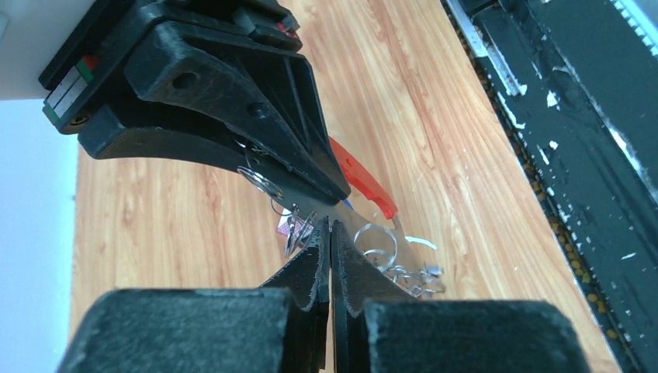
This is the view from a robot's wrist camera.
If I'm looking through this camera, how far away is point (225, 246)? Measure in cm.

Close to 43.9 centimeters.

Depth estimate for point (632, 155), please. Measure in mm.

Point (632, 155) sits about 267 millimeters away.

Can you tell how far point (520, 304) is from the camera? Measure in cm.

3.5 centimeters from the camera.

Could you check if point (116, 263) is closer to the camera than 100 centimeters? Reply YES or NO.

YES

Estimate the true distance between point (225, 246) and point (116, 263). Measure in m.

They're about 0.233 meters apart.

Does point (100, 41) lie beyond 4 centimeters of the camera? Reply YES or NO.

YES

